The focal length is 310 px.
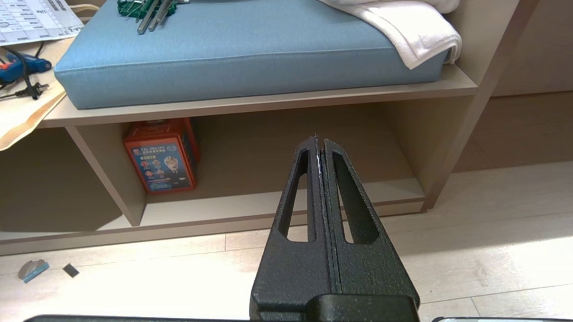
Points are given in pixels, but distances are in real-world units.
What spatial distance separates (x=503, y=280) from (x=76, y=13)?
133.5 cm

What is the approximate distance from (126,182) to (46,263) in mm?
329

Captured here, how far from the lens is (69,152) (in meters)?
0.987

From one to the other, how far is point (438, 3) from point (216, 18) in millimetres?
456

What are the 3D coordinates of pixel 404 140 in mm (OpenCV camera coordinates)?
(364, -65, 939)

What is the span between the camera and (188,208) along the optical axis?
0.834m

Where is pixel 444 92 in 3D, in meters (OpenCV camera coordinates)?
(0.312, -0.135, 0.599)

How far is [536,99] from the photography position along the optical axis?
1.210m

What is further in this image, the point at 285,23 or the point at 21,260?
the point at 21,260

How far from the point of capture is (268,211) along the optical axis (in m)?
0.822

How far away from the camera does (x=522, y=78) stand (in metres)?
1.195

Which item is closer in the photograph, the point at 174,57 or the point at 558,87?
the point at 174,57

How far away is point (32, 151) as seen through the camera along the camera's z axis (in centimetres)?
99.1

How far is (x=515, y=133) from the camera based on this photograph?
3.586ft

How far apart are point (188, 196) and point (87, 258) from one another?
307 mm

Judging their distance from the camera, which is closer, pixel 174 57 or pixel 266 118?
pixel 174 57

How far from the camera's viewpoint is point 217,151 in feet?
3.176
